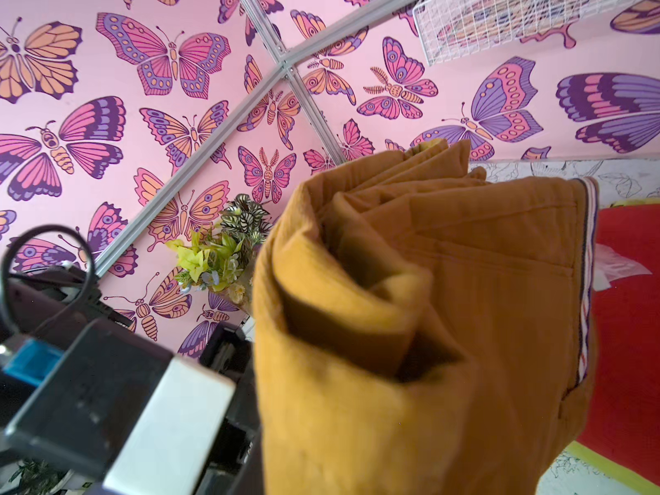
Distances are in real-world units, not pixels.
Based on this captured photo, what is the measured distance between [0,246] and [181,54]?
1.843 ft

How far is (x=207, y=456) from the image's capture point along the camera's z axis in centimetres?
7.5

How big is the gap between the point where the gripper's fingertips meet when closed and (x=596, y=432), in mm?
345

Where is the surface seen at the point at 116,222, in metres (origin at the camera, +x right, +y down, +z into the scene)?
(-0.519, -0.057, 0.628)

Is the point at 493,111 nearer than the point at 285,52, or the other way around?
the point at 493,111

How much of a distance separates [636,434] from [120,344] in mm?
406

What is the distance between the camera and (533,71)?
0.56 meters

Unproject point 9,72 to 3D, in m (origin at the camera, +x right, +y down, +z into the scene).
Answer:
(-0.617, -0.314, 0.475)

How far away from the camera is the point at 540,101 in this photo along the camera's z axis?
59.0 centimetres

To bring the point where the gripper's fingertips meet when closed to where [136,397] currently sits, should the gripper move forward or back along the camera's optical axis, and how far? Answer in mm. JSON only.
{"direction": "back", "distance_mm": 28}

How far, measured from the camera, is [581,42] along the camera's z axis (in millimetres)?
495

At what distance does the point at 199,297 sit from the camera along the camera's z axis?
80.0 cm

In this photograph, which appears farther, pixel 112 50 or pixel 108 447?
pixel 112 50

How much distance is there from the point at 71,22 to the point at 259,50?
1.449 ft

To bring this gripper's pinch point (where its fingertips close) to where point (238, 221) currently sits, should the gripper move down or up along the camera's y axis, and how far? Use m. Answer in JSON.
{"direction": "up", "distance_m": 0.108}

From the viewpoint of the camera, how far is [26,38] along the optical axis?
18.99 inches

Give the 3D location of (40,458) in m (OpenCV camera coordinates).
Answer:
(-0.063, 0.043, 0.056)

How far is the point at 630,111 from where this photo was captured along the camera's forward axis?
1.742 ft

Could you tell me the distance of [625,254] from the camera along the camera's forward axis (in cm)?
34.5

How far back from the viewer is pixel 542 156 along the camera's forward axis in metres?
0.65

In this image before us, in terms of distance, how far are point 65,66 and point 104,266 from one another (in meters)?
0.40

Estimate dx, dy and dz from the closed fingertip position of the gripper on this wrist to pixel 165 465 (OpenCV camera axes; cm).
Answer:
(-3.2, 0.1, -3.0)

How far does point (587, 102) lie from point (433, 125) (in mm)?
295

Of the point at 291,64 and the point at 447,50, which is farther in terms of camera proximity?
the point at 291,64

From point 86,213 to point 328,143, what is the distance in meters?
0.75

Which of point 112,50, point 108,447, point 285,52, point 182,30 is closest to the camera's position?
point 108,447

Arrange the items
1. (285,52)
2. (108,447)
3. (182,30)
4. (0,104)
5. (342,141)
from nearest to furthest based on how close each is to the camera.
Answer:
(108,447) → (0,104) → (182,30) → (285,52) → (342,141)
